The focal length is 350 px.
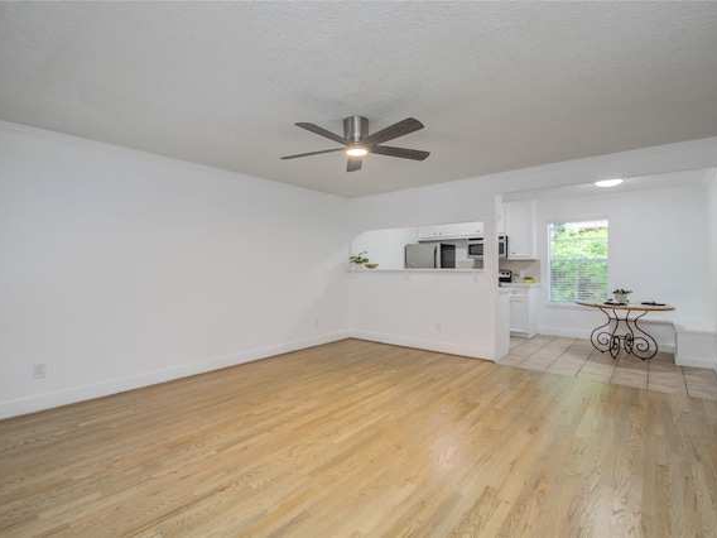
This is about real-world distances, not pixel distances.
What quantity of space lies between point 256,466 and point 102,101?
2.76 meters

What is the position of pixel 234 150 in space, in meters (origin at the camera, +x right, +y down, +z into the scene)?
(-1.28, -1.22, 3.64)

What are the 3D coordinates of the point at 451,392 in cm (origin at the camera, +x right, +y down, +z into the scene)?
(93, 123, 353)

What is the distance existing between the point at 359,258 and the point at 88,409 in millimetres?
4113

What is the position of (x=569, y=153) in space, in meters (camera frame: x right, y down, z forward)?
(2.24, -1.22, 3.73)

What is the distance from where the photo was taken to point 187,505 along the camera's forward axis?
185 cm

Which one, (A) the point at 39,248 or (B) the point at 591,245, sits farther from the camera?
(B) the point at 591,245

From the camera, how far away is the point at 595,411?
3055 mm

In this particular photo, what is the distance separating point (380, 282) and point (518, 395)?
2948 millimetres

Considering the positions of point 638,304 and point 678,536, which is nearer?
point 678,536

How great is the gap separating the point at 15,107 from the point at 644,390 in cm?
606

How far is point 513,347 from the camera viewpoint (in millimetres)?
5463

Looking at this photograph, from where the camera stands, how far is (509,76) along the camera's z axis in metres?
2.20

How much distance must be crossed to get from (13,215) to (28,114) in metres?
0.85

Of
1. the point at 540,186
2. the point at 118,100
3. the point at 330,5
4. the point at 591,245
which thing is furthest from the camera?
the point at 591,245

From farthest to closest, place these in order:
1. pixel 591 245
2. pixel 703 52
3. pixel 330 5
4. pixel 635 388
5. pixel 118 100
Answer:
pixel 591 245 → pixel 635 388 → pixel 118 100 → pixel 703 52 → pixel 330 5

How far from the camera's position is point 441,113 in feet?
8.96

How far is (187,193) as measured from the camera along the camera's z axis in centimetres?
407

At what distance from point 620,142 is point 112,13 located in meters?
4.04

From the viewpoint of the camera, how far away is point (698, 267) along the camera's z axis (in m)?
5.16

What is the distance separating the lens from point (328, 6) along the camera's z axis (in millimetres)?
1604

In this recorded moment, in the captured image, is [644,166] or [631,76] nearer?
[631,76]

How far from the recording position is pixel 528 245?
21.1 ft
